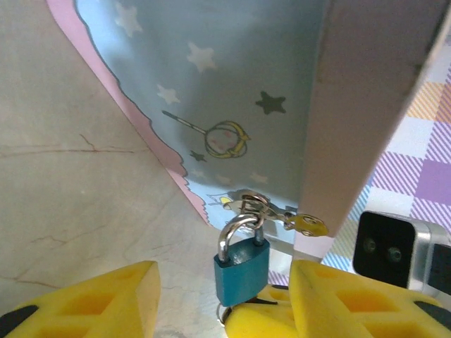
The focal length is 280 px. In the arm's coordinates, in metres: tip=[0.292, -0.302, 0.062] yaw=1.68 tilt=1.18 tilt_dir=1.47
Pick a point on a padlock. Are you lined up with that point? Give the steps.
Padlock: at (242, 263)
Going straight down, the gripper lands at: (119, 235)
Offset right in the picture ~ 0.016 m
Offset up in the picture ~ -0.016 m
Picture right, in the arm's axes = (cos(yaw), sin(yaw)) = (cos(1.68), sin(1.68)) = (-0.109, 0.994)
Picture up, in the arm's axes = (-sin(yaw), cos(yaw)) = (-0.994, -0.109)
Move = offset right * picture right + offset up * picture up = 0.016 * (-0.109, 0.994) + (-0.016) * (-0.994, -0.109) = (0.014, 0.018) m
Goal = tip + move = (0.292, -0.302) + (0.014, 0.018) = (0.306, -0.284) m
Distance to move = sqrt(0.014**2 + 0.018**2) = 0.023 m
Lined up (within 0.02 m)? 0.023 >= 0.02, so no
